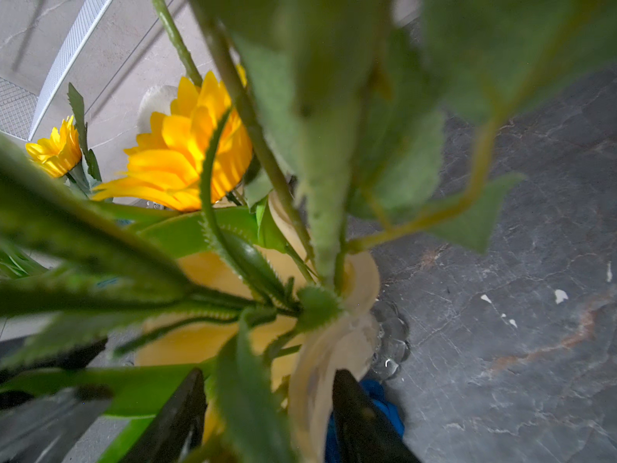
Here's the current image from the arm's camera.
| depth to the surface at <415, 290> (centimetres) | 29.5 |
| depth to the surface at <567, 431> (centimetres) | 22.0 |
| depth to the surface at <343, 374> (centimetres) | 9.1 |
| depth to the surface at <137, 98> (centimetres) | 48.6 |
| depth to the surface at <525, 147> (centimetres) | 29.0 |
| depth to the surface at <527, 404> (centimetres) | 23.3 |
